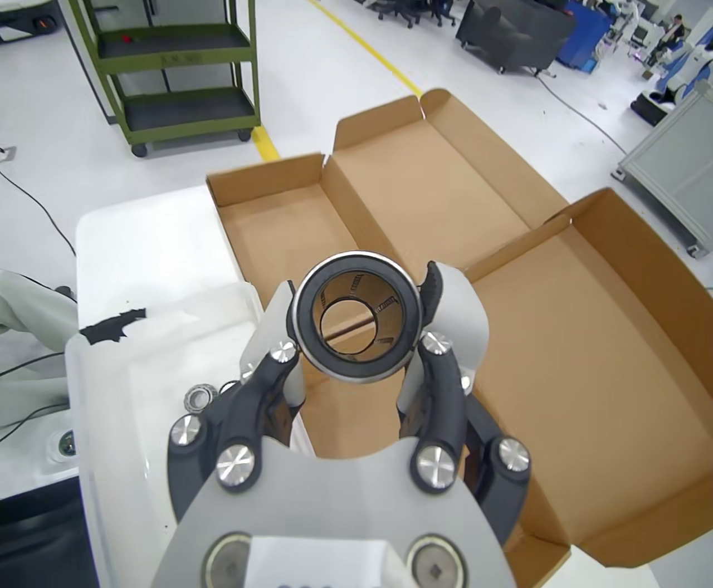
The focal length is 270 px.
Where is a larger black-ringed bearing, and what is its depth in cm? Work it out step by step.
Location: (367, 278)
Endpoints: (331, 376), (382, 256)
Apparent size = sqrt((382 - 331)^2 + (376 - 256)^2) = 130 px
True size: about 4.9 cm
Depth = focal length * true size / apparent size = 270 * 4.9 / 130 = 10.2 cm
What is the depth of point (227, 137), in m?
1.43
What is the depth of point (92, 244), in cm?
41.0
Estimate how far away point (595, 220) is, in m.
0.28
